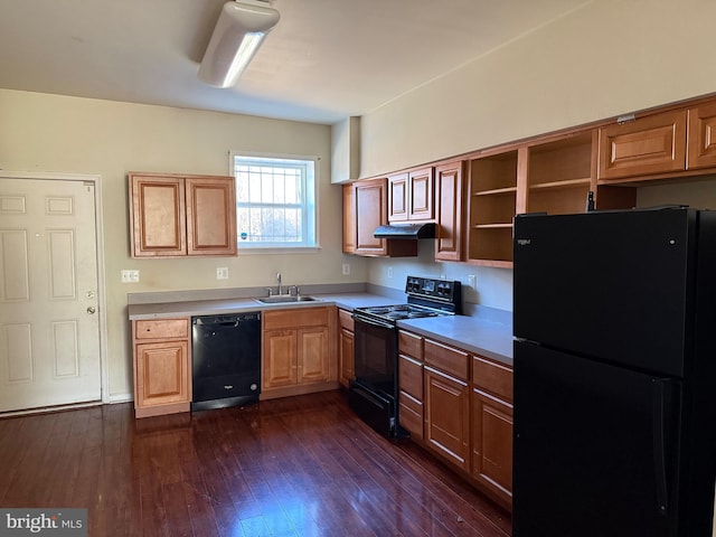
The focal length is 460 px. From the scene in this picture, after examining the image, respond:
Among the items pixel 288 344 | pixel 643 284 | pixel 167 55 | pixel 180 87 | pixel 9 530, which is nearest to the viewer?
pixel 643 284

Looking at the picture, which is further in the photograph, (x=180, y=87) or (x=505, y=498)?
(x=180, y=87)

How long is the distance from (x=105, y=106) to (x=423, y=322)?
3366mm

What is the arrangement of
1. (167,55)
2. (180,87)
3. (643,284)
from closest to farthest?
(643,284) < (167,55) < (180,87)

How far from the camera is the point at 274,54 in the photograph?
304 cm

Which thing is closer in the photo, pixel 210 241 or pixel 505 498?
pixel 505 498

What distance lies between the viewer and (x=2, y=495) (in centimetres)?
273

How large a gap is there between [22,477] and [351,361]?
251 cm

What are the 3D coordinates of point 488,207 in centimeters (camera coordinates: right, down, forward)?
(93, -44, 332)

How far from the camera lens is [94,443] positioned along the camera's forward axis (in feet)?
11.3

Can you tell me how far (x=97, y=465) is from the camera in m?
3.10

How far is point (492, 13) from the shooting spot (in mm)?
2465

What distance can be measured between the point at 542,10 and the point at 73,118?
12.4 feet

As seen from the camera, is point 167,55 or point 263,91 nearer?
point 167,55

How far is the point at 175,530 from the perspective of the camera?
2422 mm

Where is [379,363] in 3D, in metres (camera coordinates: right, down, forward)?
(0.17, 0.75, 3.69)

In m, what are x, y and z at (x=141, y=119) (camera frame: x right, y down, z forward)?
(-1.98, -1.37, 4.26)

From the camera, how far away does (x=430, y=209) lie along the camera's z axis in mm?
3643

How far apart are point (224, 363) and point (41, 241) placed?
1867 mm

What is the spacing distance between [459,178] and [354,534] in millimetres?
2330

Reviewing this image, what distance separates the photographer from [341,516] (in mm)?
2555

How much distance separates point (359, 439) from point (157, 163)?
3066 mm

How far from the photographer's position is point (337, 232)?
5195 mm
